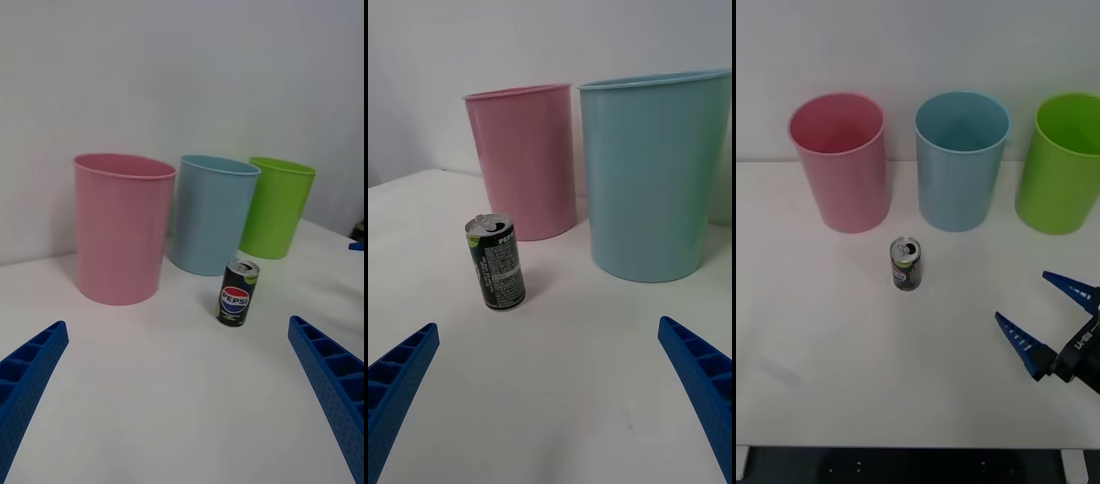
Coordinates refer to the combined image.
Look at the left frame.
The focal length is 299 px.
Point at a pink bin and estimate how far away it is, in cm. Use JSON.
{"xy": [121, 227], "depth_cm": 41.4}
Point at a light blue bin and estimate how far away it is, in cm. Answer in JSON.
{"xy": [210, 213], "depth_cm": 53.9}
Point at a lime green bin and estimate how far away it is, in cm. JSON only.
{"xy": [274, 205], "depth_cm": 66.0}
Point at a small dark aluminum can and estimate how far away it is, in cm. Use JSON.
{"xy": [237, 292], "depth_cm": 44.7}
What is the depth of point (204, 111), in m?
0.644
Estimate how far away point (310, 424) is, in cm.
34.8
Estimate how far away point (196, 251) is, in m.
0.579
